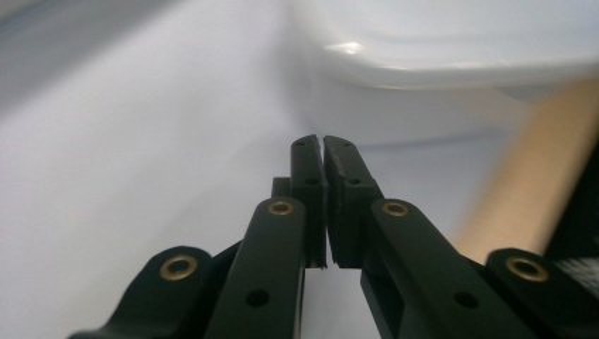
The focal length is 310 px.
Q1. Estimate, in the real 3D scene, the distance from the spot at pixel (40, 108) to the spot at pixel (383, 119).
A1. 0.167 m

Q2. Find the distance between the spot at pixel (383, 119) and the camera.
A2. 0.161 m

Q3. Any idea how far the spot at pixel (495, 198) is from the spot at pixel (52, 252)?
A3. 0.206 m

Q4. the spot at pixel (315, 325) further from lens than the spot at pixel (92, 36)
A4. no

